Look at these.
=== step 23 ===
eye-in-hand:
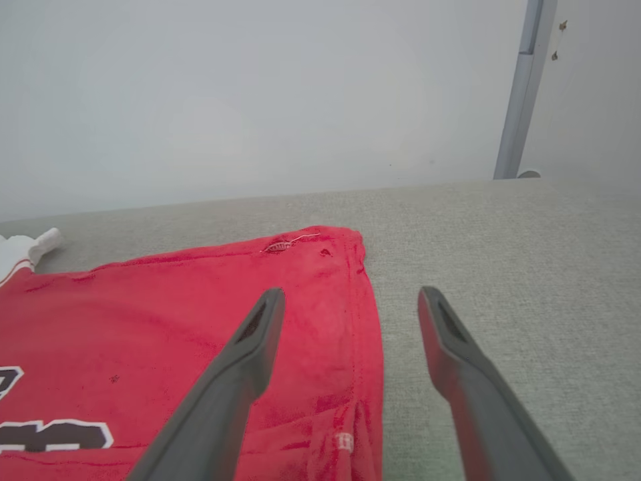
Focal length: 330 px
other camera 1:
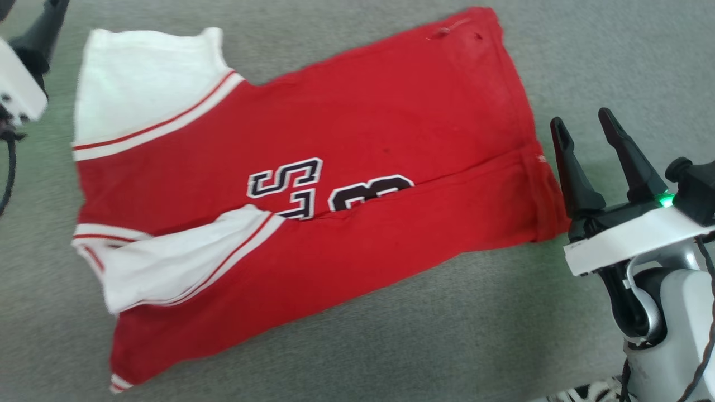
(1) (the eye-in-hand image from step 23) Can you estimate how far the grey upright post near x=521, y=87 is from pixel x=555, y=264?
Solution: Approx. 13.2 inches
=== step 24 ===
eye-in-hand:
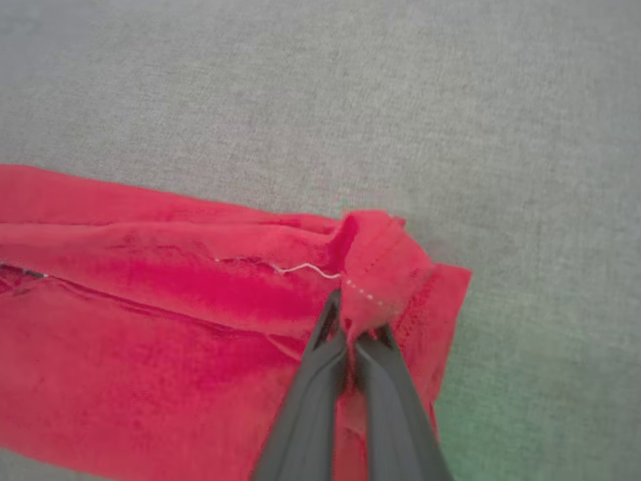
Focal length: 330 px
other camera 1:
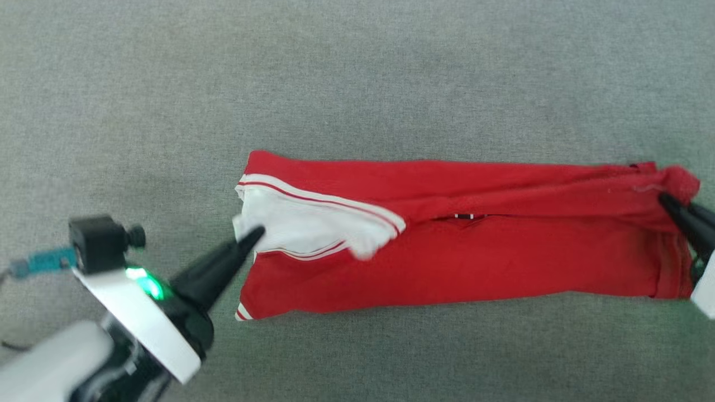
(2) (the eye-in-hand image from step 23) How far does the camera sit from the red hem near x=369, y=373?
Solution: Approx. 7.2 inches
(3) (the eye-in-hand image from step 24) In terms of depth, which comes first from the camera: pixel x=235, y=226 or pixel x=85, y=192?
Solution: Pixel x=235, y=226
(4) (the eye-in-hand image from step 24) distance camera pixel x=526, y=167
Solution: Approx. 5.9 inches
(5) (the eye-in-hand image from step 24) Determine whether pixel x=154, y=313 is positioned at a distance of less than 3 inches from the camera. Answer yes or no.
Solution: No
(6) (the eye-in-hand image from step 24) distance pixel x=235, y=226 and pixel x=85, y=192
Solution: Approx. 3.8 inches
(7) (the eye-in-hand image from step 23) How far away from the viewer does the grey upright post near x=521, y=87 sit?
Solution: Approx. 17.2 inches
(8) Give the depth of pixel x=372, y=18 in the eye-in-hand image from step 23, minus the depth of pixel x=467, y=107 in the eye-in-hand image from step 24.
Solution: 9.1 inches
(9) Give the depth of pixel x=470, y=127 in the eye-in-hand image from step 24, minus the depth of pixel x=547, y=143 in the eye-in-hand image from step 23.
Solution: -12.6 inches
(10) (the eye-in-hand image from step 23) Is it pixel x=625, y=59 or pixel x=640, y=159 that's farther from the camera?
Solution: Pixel x=640, y=159
